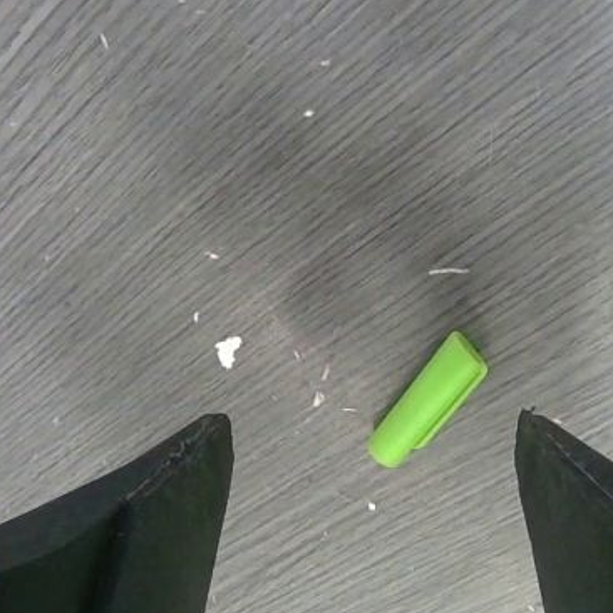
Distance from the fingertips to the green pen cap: 1.2 in.
